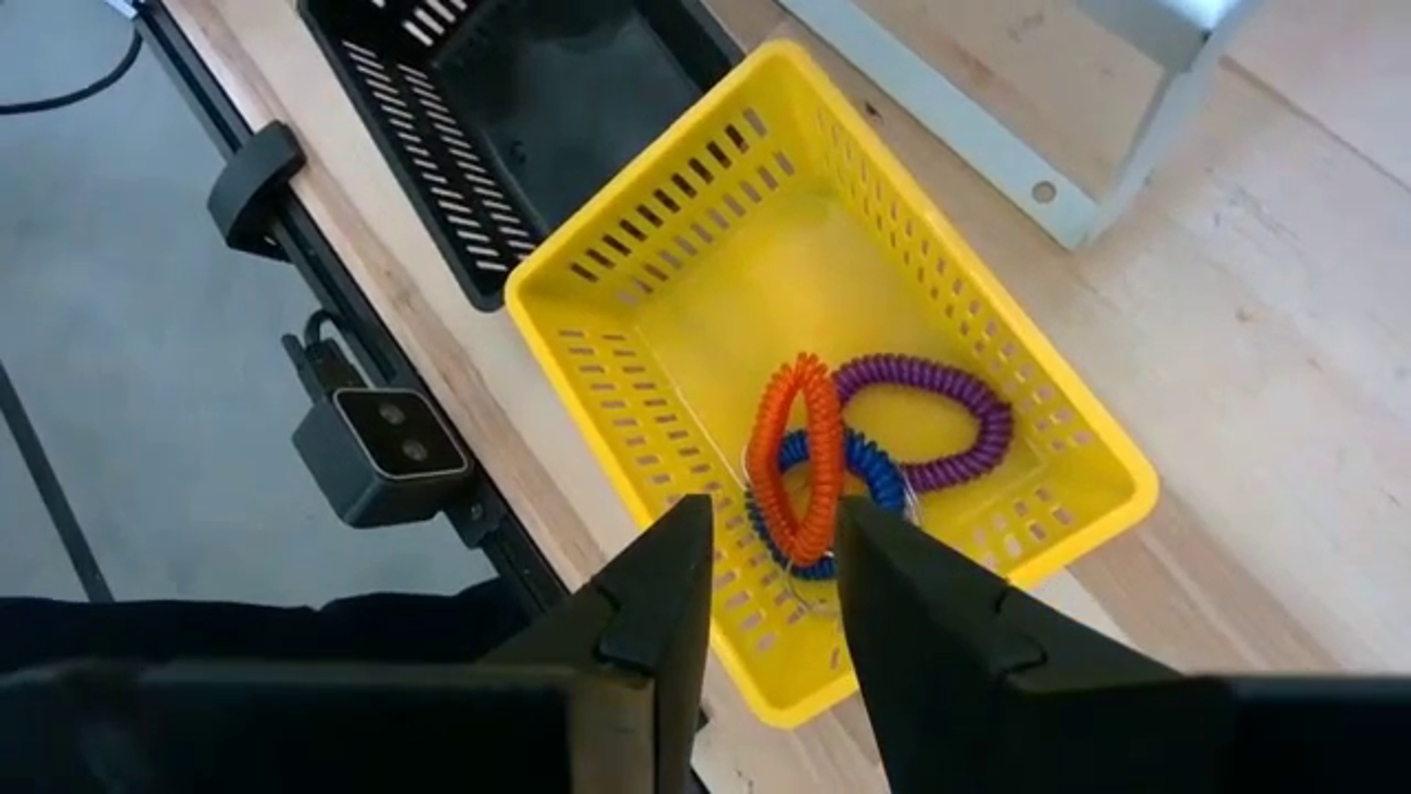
Query: what length is the orange coil @ x=801, y=537
A rough figure will do.
Result: 6cm.
Query: Which sits in front relative to the camera, the blue coil @ x=874, y=470 or the yellow basket @ x=761, y=245?
Result: The blue coil.
